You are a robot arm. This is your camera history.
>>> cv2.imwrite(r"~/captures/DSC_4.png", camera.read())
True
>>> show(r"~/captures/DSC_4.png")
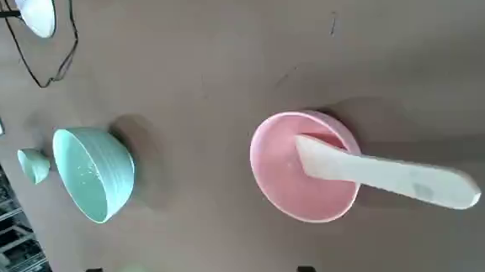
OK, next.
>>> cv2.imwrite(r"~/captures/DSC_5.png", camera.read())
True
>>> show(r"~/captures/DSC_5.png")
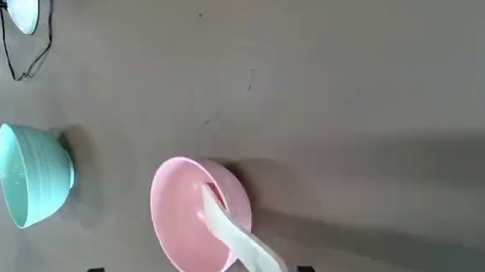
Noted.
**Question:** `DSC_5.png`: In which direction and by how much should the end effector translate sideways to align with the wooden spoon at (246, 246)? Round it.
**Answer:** 1 inch to the right, approximately.

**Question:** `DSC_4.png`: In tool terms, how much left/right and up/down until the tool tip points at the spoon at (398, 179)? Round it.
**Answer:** Just 5 inches to the right and 1 inch up.

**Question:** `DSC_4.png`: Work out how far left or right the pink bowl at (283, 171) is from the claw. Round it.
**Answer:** Looks like 3 inches to the right.

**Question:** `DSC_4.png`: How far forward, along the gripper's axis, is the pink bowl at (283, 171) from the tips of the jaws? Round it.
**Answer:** 9 inches or so.

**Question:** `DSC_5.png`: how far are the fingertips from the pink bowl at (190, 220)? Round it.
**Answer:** 8 inches in a straight line.

